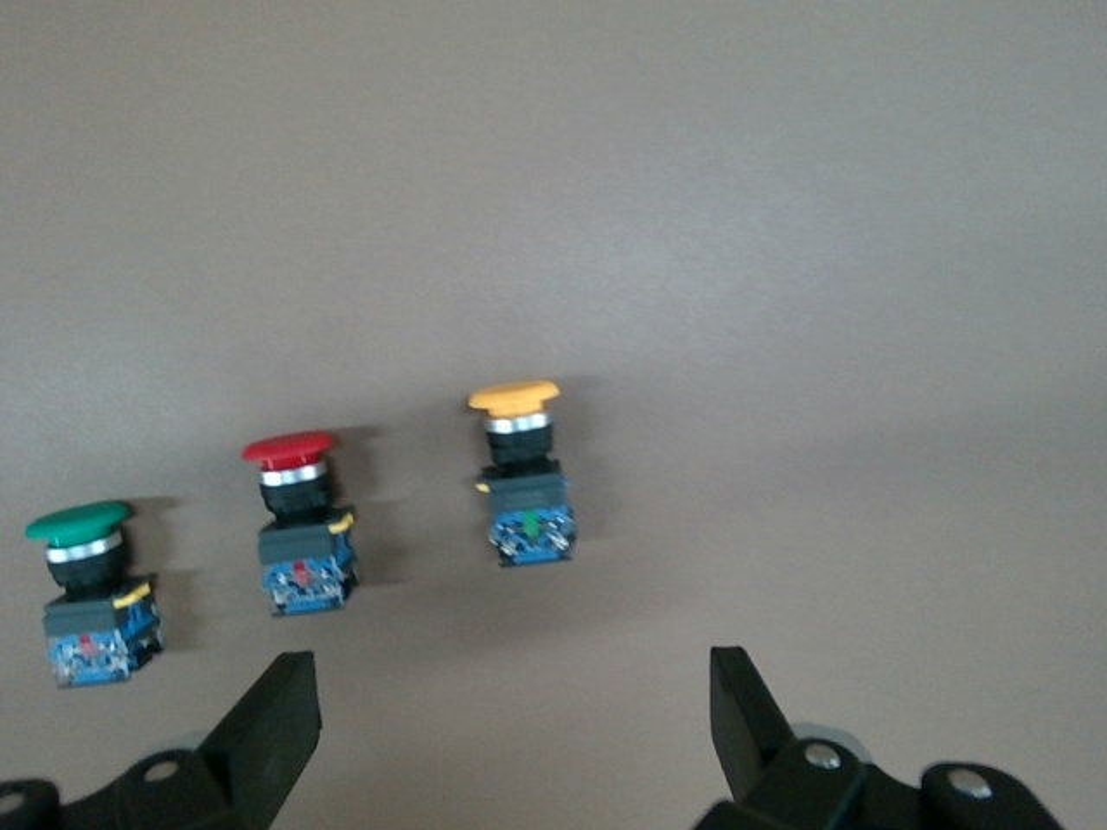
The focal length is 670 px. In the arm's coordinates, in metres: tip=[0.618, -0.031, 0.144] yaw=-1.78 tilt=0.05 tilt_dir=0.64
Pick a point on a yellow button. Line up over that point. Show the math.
Yellow button: at (519, 476)
Going straight down, the gripper lands at: (540, 530)
Gap right in the picture: about -0.008 m
Gap up in the picture: about 0.024 m
Picture right, in the arm's axes = (cos(yaw), sin(yaw)) = (cos(-1.78), sin(-1.78)) = (-0.208, -0.978)
Picture up, in the arm's axes = (-sin(yaw), cos(yaw)) = (0.978, -0.208)
Move = gap right * picture right + gap up * picture up = -0.008 * (-0.208, -0.978) + 0.024 * (0.978, -0.208) = (0.025, 0.003) m
Target = tip + move = (0.618, -0.031) + (0.025, 0.003) = (0.643, -0.028) m
Distance to move = sqrt(0.025^2 + 0.003^2) = 0.025 m
Already lined up (within 0.02 m)? 0.025 >= 0.02, so no
